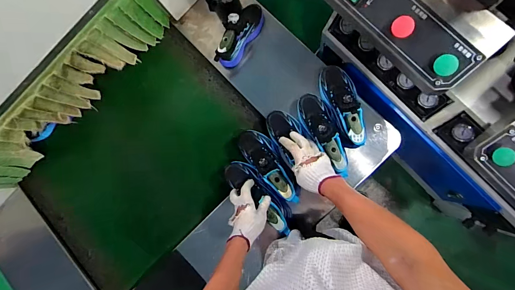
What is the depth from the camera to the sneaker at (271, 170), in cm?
78.2
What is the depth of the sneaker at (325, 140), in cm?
76.1
